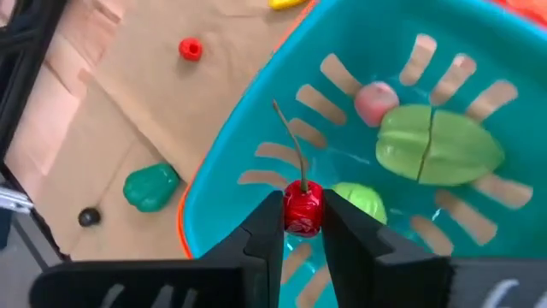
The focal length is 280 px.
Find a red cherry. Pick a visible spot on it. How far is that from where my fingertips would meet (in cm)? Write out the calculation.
Where the fingertips would meet: at (306, 201), depth ≈ 10.9 cm
Red cherry: at (302, 202), depth ≈ 9.8 cm
Forward = object depth − fingertip depth = 9.8 − 10.9 = -1.1 cm
Right of the fingertips ≈ -0.2 cm
Down from the fingertips ≈ -0.2 cm
Straight-line distance = √(forward² + right² + down²) = √((-1.1)² + (-0.2)² + (-0.2)²) = 1.1 cm
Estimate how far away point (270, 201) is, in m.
0.094
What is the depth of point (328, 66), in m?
0.197
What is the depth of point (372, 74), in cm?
22.1
